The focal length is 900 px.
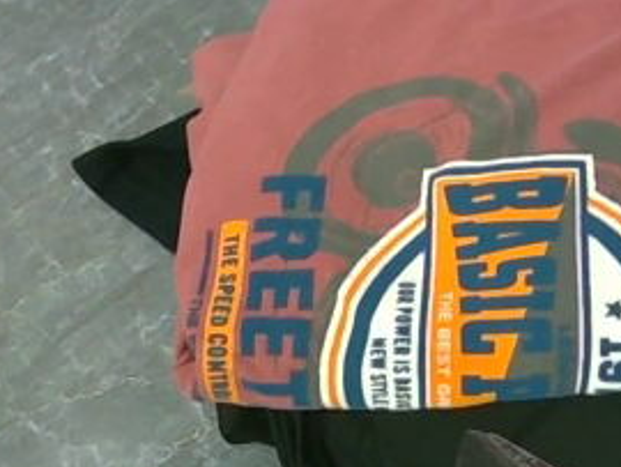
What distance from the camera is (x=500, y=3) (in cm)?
39.8

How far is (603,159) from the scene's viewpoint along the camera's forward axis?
0.346 meters

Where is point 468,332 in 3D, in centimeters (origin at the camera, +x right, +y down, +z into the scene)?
(5.5, 3.5, 32.2)

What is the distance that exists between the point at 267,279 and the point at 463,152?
0.295 ft

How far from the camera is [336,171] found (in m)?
0.365

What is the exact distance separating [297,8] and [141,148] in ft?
0.343

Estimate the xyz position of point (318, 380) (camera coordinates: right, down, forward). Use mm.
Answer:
(3, 55, 332)

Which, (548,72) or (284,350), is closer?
(284,350)

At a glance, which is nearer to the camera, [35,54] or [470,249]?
[470,249]

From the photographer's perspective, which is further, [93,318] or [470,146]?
[93,318]

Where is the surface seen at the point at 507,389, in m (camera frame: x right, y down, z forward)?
(0.068, 0.055, 0.316)

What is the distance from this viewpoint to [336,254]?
1.141 ft

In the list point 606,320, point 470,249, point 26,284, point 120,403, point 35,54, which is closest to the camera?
point 606,320

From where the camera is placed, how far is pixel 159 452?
401 millimetres

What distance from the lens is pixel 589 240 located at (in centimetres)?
32.9

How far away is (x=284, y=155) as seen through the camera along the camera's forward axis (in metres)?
0.374

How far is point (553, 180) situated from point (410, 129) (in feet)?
0.195

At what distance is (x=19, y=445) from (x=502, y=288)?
244 millimetres

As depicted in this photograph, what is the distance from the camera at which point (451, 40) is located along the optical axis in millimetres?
391

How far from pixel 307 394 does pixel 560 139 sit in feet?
0.445

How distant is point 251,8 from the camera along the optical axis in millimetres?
515

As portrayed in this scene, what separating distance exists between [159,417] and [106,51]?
0.754ft

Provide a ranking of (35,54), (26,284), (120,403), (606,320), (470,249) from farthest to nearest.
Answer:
(35,54), (26,284), (120,403), (470,249), (606,320)
